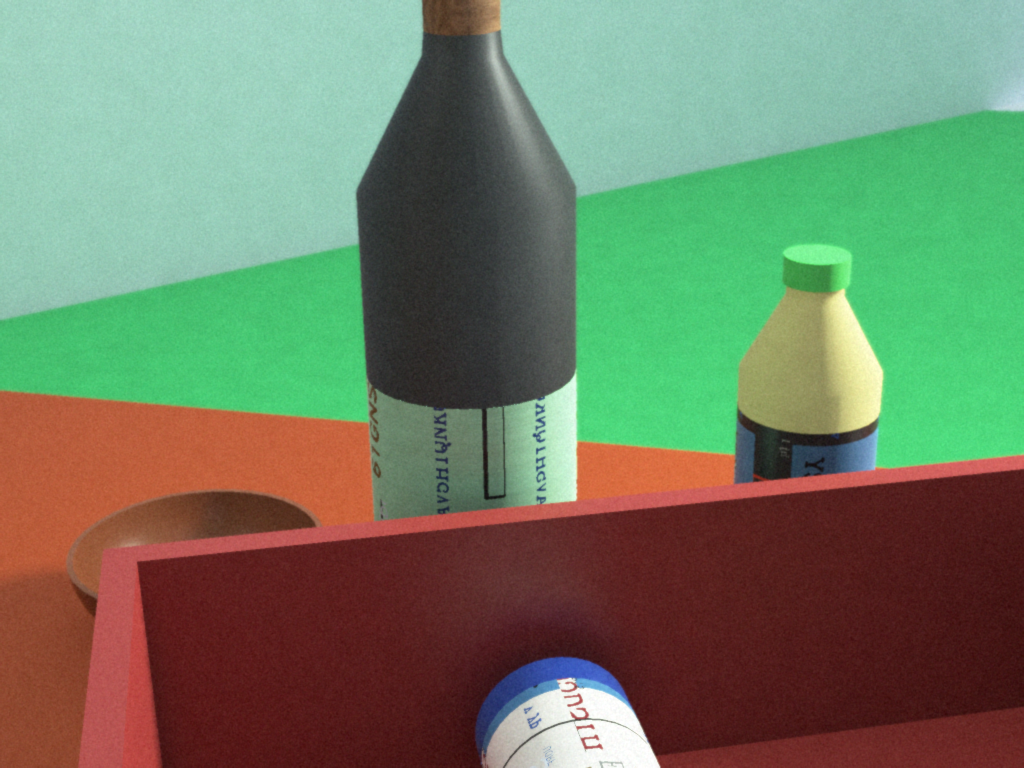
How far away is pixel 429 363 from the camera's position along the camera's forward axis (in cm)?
58.9

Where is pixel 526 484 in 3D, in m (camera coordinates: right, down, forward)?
(0.006, 0.041, 0.613)

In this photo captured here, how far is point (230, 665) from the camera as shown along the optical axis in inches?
22.81

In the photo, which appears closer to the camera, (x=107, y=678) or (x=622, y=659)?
(x=107, y=678)

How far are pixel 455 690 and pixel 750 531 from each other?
0.134 m

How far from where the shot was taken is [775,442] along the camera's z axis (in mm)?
685

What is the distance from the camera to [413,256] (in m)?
0.574

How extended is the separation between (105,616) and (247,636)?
70 mm

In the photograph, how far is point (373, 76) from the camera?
3431 mm

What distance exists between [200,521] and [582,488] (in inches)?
8.77

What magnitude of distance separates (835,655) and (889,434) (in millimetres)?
1927

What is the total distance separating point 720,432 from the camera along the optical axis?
8.252 ft

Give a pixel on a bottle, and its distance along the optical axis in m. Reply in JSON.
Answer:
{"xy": [468, 285], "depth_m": 0.574}

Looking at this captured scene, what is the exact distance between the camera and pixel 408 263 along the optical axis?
0.577m

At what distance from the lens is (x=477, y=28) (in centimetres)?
56.7

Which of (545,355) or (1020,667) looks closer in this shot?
(545,355)

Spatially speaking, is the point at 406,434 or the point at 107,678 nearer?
the point at 107,678

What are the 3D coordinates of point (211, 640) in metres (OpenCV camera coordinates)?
(-0.114, 0.097, 0.574)
